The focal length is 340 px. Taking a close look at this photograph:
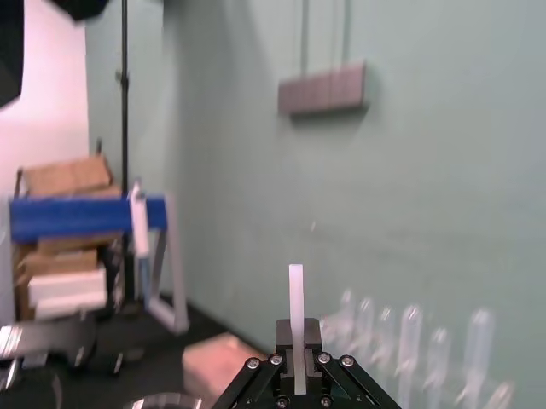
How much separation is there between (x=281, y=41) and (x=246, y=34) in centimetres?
16.6

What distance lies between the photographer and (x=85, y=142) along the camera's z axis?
235.4 cm

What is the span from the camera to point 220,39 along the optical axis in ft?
3.694

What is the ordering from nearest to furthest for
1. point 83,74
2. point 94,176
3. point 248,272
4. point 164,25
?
point 248,272
point 164,25
point 94,176
point 83,74

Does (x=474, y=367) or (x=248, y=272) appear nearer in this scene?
(x=474, y=367)

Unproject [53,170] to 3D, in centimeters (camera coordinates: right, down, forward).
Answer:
(-107.0, -18.8, 159.8)

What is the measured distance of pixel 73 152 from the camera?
7.611 ft

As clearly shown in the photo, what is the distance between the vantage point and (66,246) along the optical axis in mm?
1699

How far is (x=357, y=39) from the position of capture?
0.746m

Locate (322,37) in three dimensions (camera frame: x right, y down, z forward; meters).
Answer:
(0.114, -0.422, 0.814)

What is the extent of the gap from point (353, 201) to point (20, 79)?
43.24 inches

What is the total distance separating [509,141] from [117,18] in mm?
2040

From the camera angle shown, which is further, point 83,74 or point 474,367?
point 83,74

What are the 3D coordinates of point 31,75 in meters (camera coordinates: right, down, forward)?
(-1.550, -0.853, 2.105)

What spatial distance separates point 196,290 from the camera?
1.369 meters

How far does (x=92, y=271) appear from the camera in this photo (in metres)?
1.653

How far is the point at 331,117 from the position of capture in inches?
32.06

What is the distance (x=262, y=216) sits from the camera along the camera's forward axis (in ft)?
3.377

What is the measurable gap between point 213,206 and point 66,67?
5.881 feet

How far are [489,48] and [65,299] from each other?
5.940 feet

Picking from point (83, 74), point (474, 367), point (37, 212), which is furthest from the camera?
point (83, 74)

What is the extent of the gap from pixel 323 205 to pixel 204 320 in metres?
0.394

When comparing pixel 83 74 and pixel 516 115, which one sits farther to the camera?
pixel 83 74
